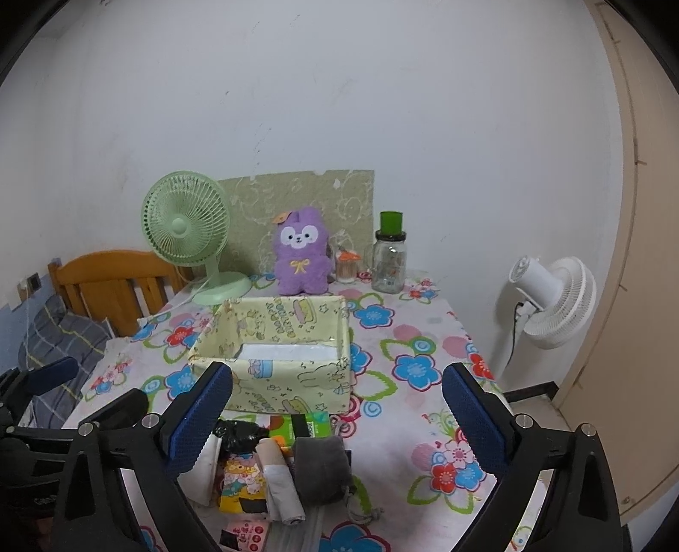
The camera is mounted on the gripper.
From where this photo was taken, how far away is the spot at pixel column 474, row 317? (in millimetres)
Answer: roughly 806 mm
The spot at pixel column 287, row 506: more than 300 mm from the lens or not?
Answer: no
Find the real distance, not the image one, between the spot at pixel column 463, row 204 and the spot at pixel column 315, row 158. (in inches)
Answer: roughly 16.7 in
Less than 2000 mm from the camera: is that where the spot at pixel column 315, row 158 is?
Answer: yes
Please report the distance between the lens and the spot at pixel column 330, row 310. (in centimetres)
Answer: roughly 40.6 cm
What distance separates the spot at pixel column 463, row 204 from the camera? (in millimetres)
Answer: roughly 669 mm
